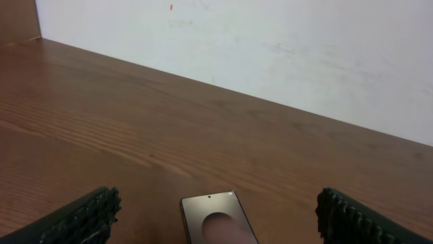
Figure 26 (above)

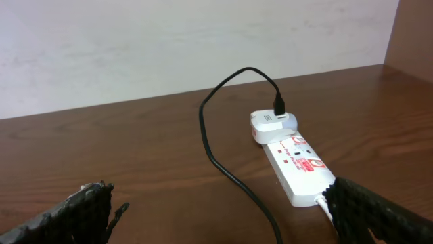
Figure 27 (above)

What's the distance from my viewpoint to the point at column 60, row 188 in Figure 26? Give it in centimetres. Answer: The point at column 60, row 188 in Figure 26 sits about 25.8 cm away.
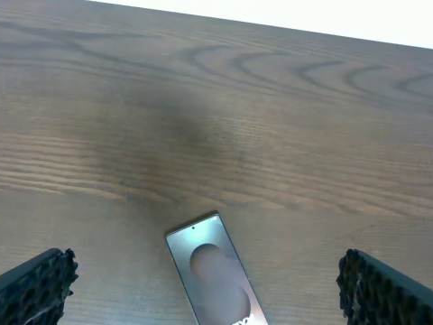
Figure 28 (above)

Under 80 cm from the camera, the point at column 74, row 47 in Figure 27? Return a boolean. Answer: true
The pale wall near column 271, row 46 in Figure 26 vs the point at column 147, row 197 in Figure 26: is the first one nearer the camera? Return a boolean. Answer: false
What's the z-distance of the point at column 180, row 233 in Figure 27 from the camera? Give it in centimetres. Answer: Roughly 25.6 cm from the viewpoint.
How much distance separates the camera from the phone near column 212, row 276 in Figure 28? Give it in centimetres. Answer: About 35.6 cm.
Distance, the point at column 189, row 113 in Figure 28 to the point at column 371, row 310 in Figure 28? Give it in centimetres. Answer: 39.4 cm
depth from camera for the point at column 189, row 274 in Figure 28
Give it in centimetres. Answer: 35.3 cm or so.
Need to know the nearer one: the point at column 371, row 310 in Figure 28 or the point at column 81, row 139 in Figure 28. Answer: The point at column 371, row 310 in Figure 28 is in front.
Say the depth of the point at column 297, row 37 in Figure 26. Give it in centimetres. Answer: Approximately 53.8 cm.
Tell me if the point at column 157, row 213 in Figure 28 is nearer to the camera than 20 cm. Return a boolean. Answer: false
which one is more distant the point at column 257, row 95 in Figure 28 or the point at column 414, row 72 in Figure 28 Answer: The point at column 414, row 72 in Figure 28 is further away.
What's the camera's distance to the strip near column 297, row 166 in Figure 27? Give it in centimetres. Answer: Roughly 29.7 cm from the viewpoint.
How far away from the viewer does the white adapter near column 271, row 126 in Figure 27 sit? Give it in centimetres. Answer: Around 33.7 cm.
